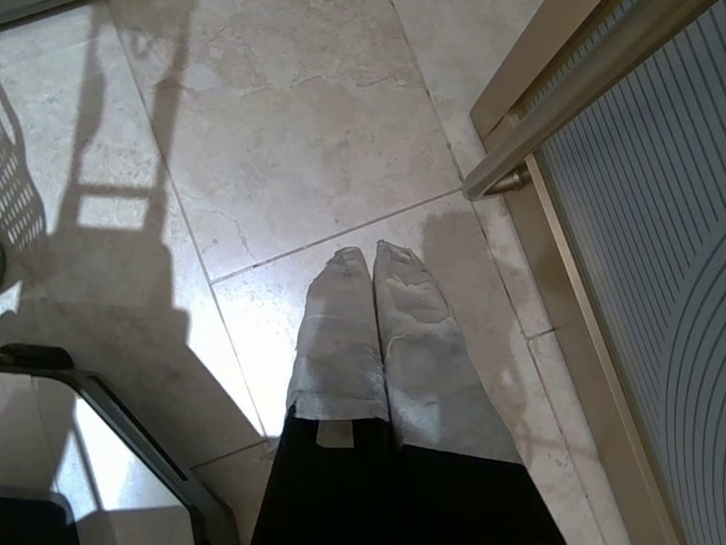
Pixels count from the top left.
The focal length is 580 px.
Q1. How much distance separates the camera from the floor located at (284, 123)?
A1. Roughly 27.7 inches.

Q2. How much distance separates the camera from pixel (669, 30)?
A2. Roughly 11.1 inches.

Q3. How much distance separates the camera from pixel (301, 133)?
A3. Roughly 27.7 inches.

